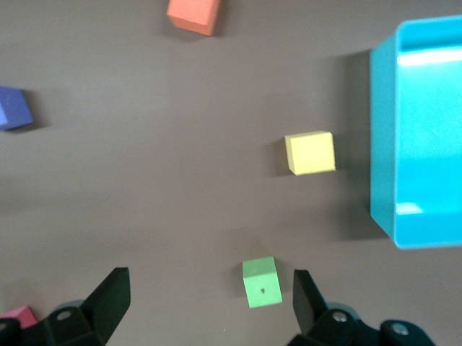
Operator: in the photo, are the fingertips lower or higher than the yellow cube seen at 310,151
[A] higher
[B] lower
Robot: [B] lower
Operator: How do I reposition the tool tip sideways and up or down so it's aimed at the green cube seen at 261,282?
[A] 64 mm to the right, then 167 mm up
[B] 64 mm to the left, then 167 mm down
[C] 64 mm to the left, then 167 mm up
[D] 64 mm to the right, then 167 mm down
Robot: [D] 64 mm to the right, then 167 mm down
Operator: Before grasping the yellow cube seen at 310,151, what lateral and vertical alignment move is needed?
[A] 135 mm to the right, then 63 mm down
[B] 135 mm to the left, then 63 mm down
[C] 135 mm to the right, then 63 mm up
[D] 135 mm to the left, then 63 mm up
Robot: [C] 135 mm to the right, then 63 mm up
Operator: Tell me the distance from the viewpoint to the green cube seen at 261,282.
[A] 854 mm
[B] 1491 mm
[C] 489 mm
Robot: [C] 489 mm
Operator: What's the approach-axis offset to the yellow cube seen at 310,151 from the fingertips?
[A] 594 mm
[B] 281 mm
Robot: [B] 281 mm
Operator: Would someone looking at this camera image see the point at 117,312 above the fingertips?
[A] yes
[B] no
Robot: [B] no
